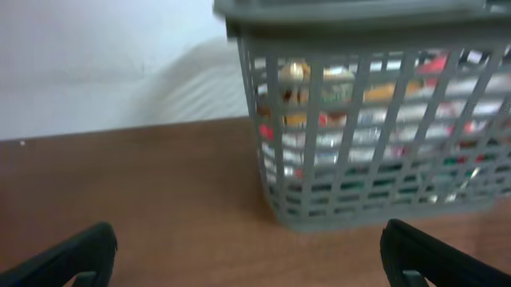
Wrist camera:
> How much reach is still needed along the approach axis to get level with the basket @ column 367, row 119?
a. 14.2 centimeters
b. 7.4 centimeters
a
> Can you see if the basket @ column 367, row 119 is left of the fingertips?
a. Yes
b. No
b
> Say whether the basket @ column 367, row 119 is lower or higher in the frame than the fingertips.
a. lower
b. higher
b
